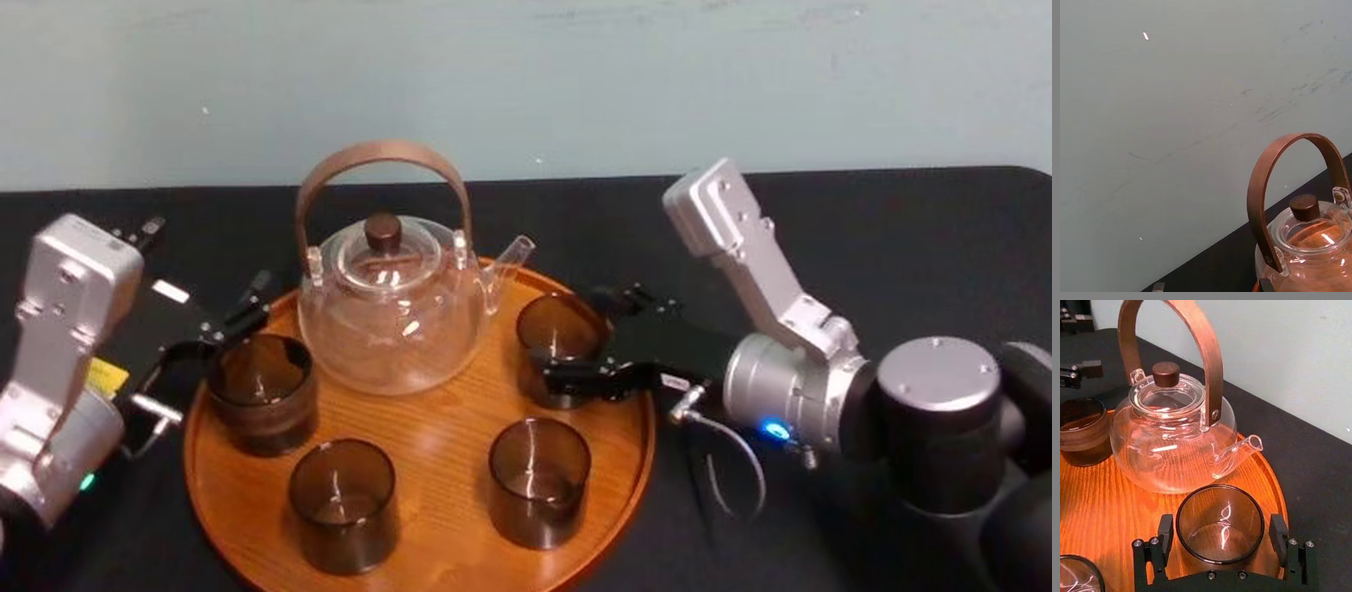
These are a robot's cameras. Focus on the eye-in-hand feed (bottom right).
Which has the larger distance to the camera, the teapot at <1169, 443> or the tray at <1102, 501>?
the tray
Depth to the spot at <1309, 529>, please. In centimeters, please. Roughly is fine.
approx. 24 centimeters
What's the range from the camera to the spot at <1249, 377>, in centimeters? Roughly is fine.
approx. 44 centimeters
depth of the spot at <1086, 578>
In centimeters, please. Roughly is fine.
approx. 17 centimeters
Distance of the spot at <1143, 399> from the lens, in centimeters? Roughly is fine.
approx. 24 centimeters
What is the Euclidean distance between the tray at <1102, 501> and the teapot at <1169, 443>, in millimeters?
approx. 106 millimeters
